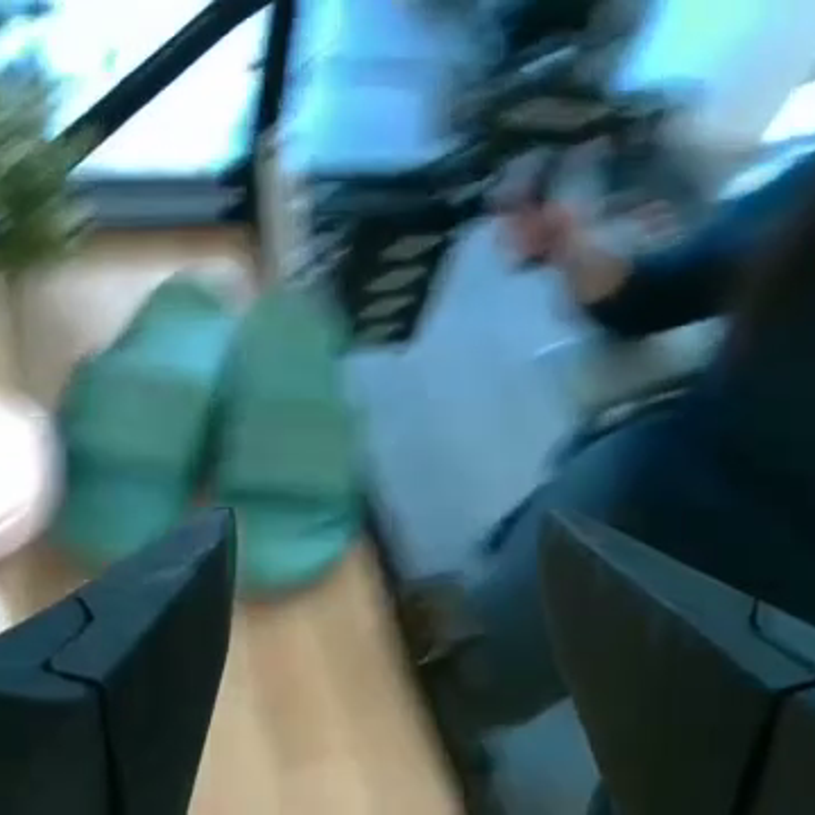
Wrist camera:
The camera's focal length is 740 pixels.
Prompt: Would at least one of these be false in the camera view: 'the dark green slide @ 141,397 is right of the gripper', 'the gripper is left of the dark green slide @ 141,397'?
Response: yes

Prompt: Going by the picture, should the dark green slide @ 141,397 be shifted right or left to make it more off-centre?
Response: left

